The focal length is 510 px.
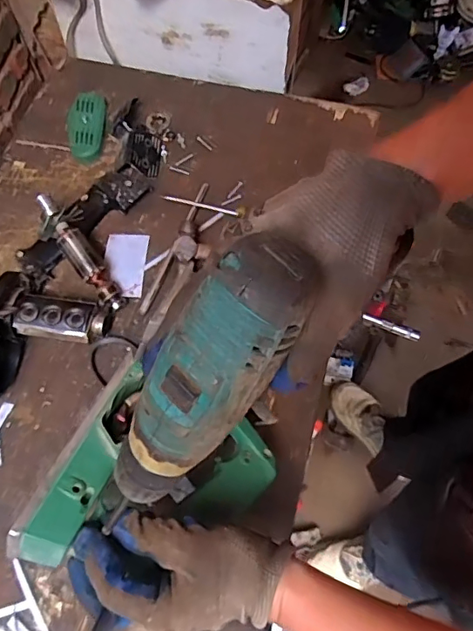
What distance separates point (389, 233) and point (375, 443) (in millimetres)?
1112

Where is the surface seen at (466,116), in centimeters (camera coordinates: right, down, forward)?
(11.3, -9.8, 24.6)

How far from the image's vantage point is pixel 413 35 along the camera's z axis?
173.6 centimetres

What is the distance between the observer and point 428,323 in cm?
142.5

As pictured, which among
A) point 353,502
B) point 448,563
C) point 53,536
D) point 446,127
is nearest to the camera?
point 446,127

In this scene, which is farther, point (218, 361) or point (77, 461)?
point (77, 461)

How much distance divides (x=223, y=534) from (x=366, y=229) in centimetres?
24.9

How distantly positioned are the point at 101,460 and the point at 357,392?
1003 mm

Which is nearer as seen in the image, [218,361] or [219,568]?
[218,361]

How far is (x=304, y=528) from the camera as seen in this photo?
127.3 centimetres

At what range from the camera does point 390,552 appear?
0.842 metres

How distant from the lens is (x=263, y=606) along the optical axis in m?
0.363

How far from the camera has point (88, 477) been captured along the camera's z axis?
38.8 centimetres

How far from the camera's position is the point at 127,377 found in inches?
17.18

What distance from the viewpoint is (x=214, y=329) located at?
0.696 ft

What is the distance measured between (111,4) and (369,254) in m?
0.658

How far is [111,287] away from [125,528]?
0.279 metres

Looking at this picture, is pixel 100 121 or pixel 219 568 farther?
pixel 100 121

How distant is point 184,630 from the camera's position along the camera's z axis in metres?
0.350

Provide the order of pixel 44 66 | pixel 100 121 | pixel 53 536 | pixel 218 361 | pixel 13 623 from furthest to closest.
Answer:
pixel 44 66 → pixel 100 121 → pixel 13 623 → pixel 53 536 → pixel 218 361

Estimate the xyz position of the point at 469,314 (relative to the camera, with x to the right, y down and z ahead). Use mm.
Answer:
(661, -7, 1459)

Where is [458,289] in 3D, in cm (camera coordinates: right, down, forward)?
(63.4, -7.7, 146.5)

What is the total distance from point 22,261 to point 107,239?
0.333 ft
